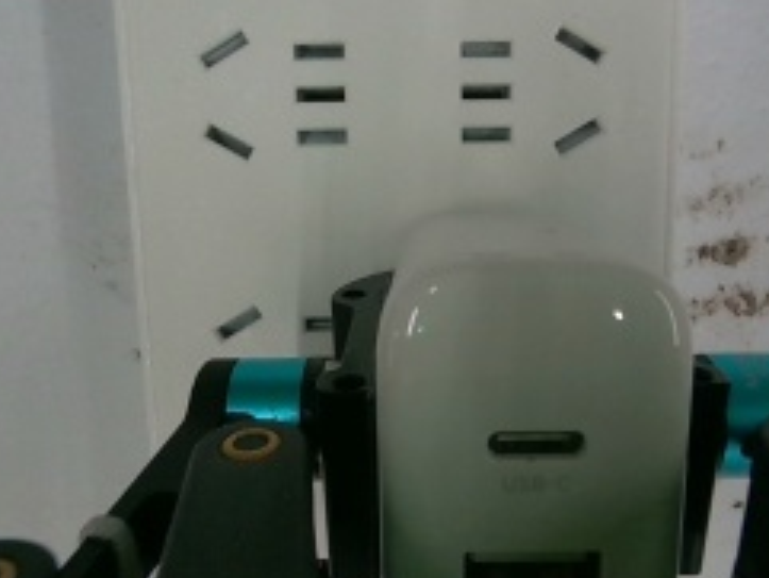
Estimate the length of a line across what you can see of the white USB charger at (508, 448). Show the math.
Real span ≈ 3.1 cm
Opposite edges: (378, 448), (687, 448)
Span in pixels = 687 - 378 = 309 px
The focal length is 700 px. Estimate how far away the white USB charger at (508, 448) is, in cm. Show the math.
Depth = focal length × real span / span in pixels = 700 × 3.1 / 309 = 7.0 cm
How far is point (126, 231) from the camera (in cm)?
13.6
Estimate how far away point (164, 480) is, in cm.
7.5
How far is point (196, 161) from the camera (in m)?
0.11
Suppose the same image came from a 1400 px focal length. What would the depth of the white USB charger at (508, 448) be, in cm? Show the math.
Depth = focal length × real span / span in pixels = 1400 × 3.1 / 309 = 14.0 cm
